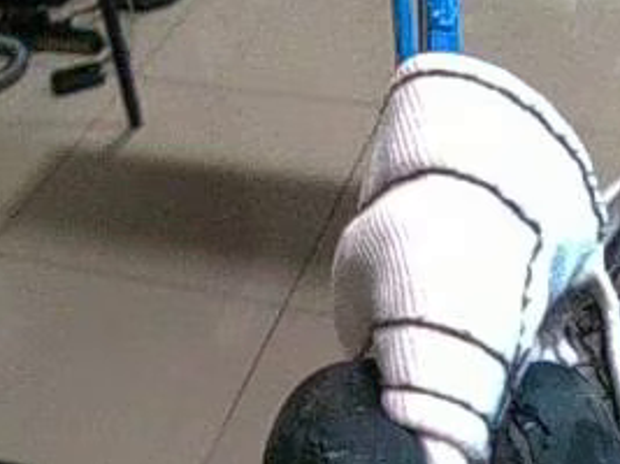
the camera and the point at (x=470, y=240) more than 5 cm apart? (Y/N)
Y
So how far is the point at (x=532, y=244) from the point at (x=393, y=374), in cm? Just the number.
2
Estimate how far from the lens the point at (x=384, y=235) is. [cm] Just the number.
8
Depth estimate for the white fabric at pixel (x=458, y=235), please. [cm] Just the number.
8
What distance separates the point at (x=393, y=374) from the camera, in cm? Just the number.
8
